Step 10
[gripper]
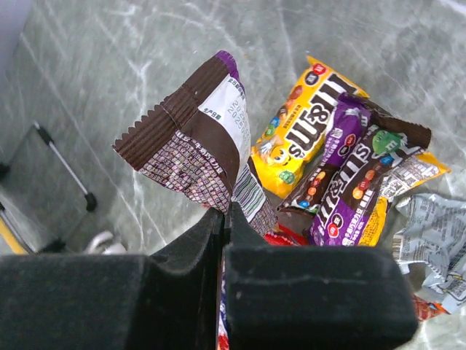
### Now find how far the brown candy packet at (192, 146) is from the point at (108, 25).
I get 312 millimeters.

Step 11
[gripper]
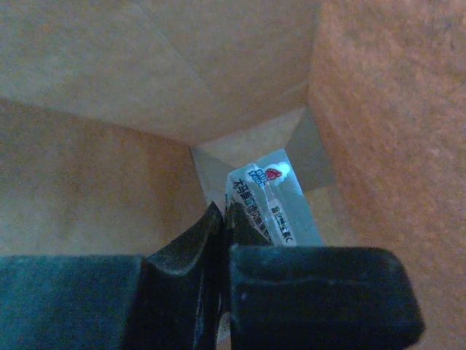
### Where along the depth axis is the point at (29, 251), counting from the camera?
It's roughly 160 millimeters from the lens.

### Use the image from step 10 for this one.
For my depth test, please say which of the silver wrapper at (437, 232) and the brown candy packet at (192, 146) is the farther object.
The silver wrapper is further.

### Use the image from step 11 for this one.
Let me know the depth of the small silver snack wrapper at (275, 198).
Maybe 160 millimeters.

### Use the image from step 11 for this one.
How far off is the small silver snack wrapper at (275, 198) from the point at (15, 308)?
Around 137 millimeters.

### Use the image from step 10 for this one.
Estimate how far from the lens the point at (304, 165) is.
269 millimeters, roughly.

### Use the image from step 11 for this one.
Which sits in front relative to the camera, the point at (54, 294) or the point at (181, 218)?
That would be the point at (54, 294).

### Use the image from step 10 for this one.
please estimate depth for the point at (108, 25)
Estimated at 339 millimeters.

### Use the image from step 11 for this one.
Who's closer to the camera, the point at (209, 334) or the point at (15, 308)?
The point at (15, 308), by the look of it.

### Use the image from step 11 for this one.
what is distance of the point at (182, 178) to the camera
248 millimeters.

